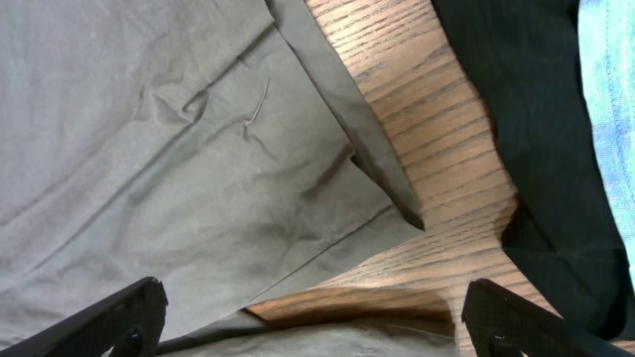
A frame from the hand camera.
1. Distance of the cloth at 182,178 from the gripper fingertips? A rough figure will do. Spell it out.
six inches
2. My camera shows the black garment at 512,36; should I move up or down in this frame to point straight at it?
up
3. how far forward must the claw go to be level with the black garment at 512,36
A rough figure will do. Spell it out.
four inches
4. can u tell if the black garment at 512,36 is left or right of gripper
right
